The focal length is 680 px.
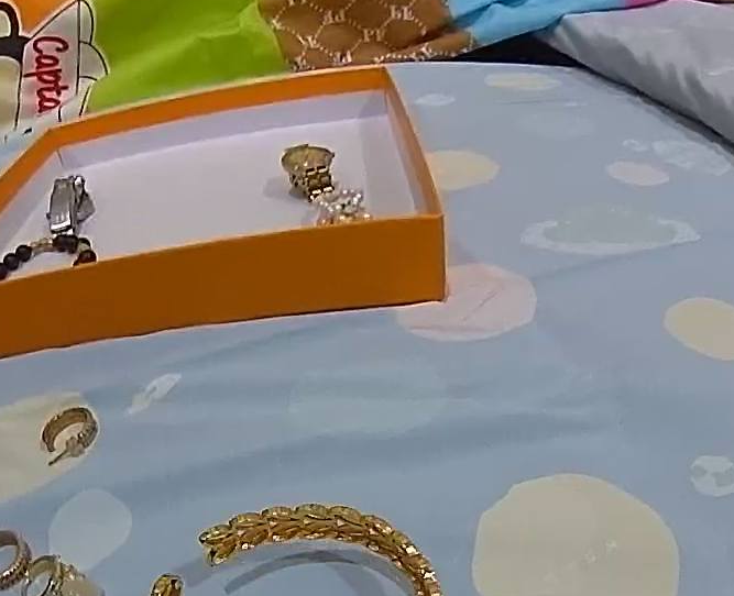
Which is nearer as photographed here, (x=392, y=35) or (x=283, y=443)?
(x=283, y=443)

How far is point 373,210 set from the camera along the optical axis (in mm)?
288

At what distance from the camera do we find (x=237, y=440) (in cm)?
17.9

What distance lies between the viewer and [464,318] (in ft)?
0.709

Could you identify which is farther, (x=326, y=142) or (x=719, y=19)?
(x=719, y=19)

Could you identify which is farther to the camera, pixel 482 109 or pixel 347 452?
pixel 482 109

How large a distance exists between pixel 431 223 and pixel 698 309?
0.094 metres

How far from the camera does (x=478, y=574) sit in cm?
13.8

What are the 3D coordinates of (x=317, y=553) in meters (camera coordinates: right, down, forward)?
(-0.011, 0.058, 0.146)

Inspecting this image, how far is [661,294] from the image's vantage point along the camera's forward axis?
0.222 metres

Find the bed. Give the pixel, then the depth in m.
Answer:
[675, 422], 0.170 m

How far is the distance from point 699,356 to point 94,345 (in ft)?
0.655

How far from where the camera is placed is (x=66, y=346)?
0.743 feet

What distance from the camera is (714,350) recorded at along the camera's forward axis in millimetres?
195

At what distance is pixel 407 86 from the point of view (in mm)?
447

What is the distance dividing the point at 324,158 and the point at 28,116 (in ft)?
1.034

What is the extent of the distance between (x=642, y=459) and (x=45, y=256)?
265 mm

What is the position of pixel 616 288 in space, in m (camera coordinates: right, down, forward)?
(0.086, -0.006, 0.225)

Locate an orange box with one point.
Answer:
(179, 291)
